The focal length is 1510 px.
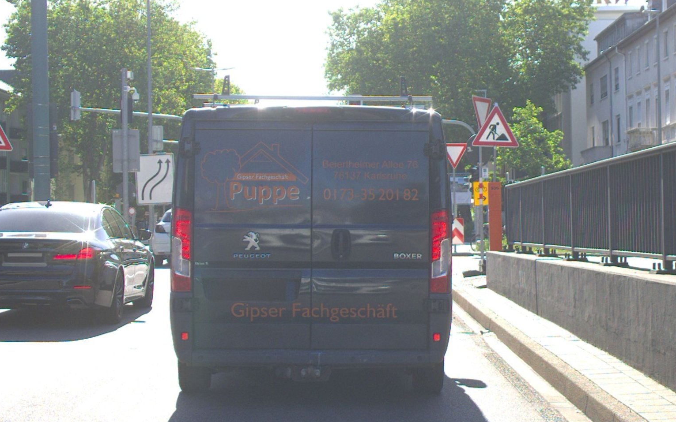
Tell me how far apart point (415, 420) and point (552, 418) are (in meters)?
0.97

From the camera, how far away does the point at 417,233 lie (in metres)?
10.5

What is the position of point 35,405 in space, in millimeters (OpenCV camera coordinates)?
(-2175, 1398, 10941)

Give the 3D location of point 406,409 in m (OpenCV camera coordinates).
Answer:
(0.49, 1.42, 10.89)

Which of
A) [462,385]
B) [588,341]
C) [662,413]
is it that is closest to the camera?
[662,413]

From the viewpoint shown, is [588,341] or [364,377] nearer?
[364,377]

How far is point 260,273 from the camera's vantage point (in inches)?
414

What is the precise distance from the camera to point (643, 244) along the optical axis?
13375mm

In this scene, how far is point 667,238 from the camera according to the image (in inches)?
487

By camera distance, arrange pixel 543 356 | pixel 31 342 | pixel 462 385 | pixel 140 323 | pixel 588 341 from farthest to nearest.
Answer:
pixel 140 323
pixel 31 342
pixel 588 341
pixel 543 356
pixel 462 385

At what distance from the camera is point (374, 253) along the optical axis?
10.5 m

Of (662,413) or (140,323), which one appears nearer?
(662,413)

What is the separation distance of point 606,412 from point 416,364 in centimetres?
133

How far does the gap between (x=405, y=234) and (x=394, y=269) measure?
0.25 metres

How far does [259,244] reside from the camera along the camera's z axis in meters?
10.4

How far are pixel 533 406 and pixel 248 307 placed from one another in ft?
7.53

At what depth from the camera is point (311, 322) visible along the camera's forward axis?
34.3 feet

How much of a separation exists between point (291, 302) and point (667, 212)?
356 cm

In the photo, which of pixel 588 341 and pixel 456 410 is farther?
pixel 588 341

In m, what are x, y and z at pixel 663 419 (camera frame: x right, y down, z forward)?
(2.01, 1.28, 9.33)

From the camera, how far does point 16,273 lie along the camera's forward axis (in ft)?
55.0

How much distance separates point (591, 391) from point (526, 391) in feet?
3.63

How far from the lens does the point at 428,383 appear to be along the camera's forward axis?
1112 centimetres
